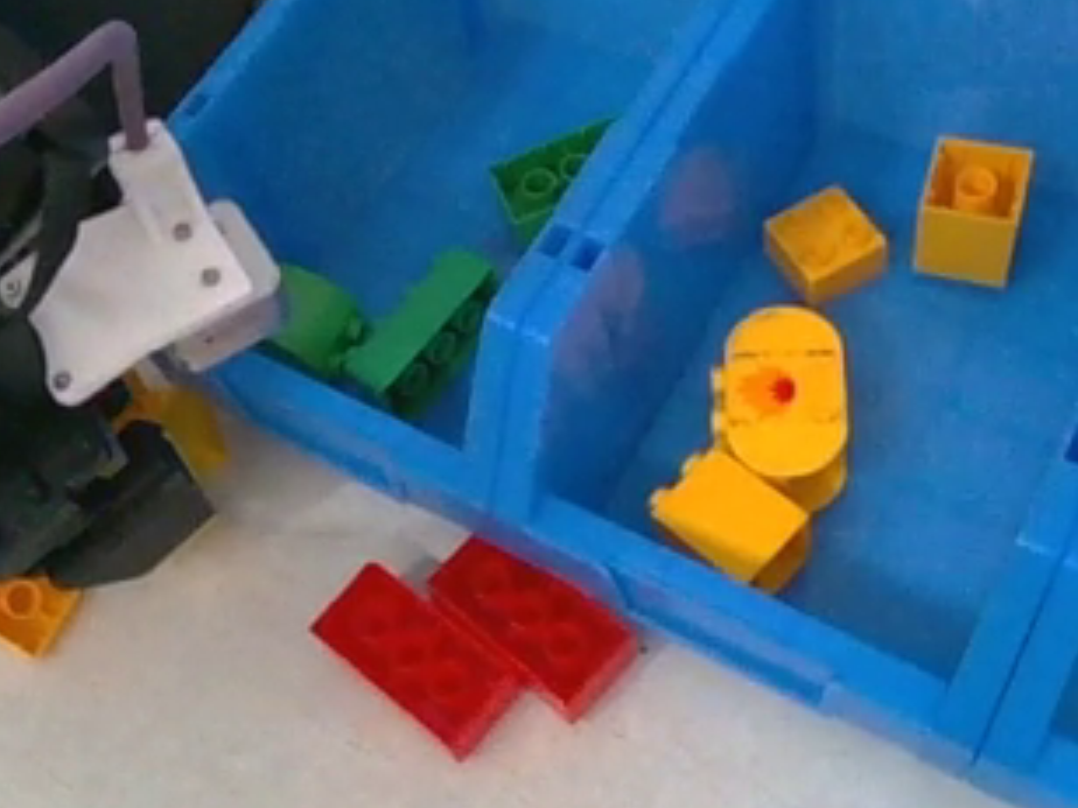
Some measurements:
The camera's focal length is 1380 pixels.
| true width of the yellow-orange lego located at [785, 376] | 4cm |
| the small yellow lego located at [722, 512] camera distance | 43cm |
| 3D dist the blue bin located at [901, 22] to the yellow-orange lego located at [785, 376] | 13cm |
